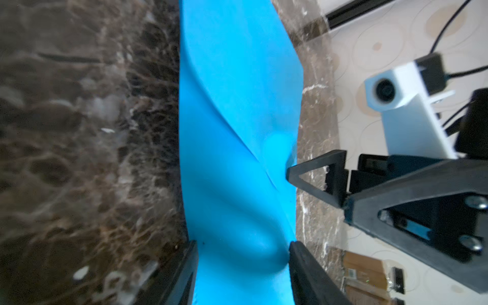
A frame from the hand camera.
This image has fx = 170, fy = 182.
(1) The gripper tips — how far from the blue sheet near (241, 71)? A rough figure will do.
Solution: 0.11 m
